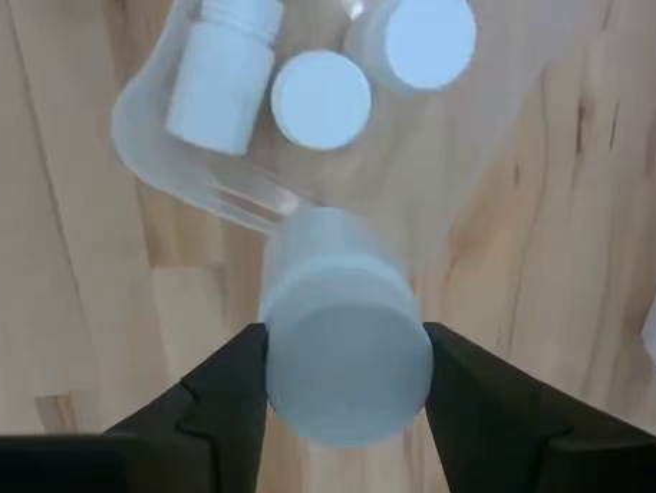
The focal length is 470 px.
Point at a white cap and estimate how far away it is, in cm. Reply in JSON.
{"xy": [322, 94], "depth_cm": 17.7}
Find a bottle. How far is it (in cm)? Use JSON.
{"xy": [227, 62], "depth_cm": 20.0}
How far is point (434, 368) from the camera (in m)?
0.093
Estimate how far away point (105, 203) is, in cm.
25.8
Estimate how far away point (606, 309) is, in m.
0.310
